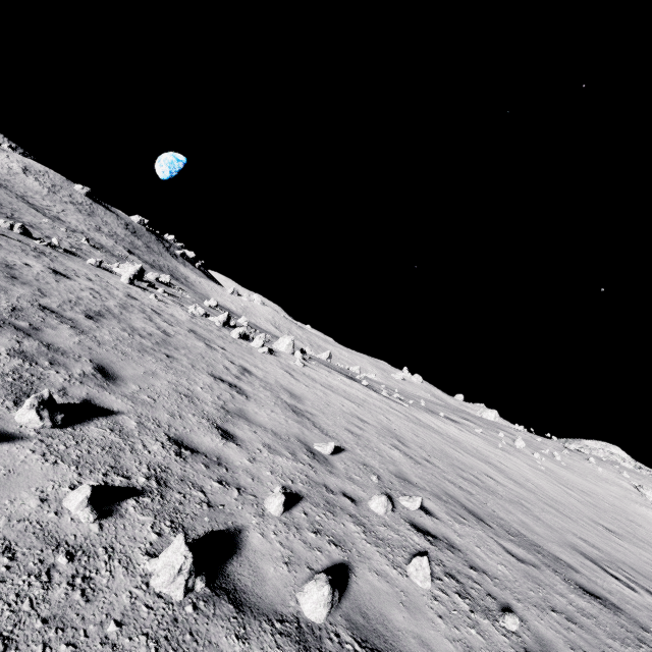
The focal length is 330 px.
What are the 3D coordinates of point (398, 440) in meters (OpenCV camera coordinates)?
(2.51, 3.95, 11.23)

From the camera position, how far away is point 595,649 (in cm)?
450

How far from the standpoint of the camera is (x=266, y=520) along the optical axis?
12.5 ft

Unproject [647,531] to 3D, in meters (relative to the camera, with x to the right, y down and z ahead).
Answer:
(15.12, 9.66, 15.34)

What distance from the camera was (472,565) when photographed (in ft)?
16.9

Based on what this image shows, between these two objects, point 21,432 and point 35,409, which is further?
point 35,409

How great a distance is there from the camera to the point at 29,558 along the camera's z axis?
2203 millimetres

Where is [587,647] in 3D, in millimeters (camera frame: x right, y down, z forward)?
(3566, 4387, 4449)

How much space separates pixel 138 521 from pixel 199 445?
1.85 meters

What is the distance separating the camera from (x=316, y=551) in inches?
145

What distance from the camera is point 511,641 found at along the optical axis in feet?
12.5

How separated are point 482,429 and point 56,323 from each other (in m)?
24.3

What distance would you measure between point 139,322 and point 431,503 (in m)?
9.99

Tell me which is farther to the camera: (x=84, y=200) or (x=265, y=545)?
(x=84, y=200)

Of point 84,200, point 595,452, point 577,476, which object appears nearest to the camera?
point 577,476

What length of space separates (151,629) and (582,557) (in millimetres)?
10791

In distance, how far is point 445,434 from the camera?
16.6m

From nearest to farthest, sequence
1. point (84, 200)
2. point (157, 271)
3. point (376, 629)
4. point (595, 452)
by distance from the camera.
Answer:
1. point (376, 629)
2. point (595, 452)
3. point (157, 271)
4. point (84, 200)

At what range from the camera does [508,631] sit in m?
3.97

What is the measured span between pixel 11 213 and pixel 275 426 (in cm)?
3356

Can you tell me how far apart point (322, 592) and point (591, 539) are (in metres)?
12.5

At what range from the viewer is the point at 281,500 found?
4035mm
